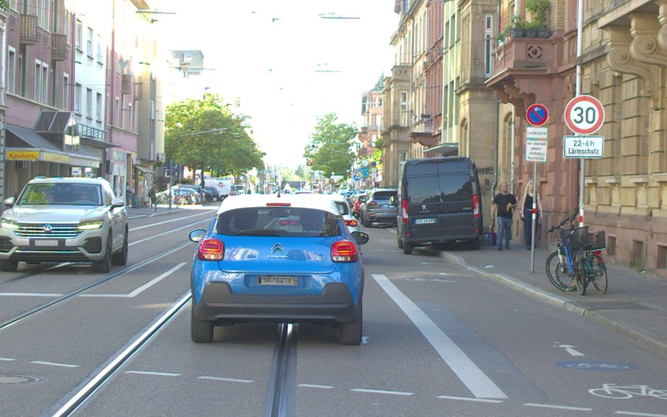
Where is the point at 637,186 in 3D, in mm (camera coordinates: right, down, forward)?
(6238, -448, 33430)

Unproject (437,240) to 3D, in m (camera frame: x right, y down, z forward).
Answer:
(2.71, 0.82, 42.37)

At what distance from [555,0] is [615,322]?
23.5 m

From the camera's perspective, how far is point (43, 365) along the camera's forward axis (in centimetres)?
1357

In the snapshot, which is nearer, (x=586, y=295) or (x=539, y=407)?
(x=539, y=407)

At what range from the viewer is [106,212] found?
28887 mm

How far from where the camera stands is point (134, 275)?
27436 millimetres

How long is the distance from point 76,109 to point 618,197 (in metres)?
39.2

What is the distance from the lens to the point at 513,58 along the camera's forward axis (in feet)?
149

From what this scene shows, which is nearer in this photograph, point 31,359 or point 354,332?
point 31,359

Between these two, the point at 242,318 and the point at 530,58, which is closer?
the point at 242,318

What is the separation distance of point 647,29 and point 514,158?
89.6 feet

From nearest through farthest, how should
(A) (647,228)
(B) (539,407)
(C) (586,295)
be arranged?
(B) (539,407) → (C) (586,295) → (A) (647,228)

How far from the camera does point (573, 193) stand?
41.5m

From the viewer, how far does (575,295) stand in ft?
78.6

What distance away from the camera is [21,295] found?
21842 mm

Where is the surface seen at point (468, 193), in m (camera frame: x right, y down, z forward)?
(3.51, -0.38, 42.27)

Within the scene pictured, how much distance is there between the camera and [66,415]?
10.9 meters

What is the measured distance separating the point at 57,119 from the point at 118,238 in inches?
1633

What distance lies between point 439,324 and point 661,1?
8.99 metres

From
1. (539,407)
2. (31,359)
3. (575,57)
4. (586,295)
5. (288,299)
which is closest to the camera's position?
(539,407)

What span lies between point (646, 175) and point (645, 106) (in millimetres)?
1489

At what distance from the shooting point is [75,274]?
27099 millimetres
